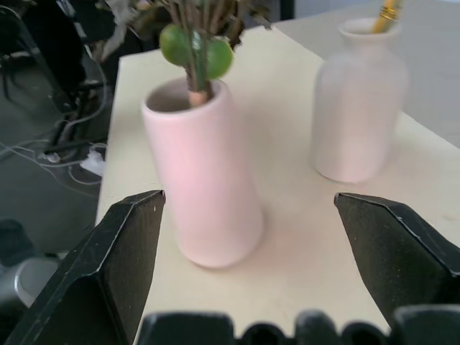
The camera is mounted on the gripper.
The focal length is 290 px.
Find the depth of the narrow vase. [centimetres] 23.7 centimeters.
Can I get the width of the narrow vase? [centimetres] 7.6 centimeters.
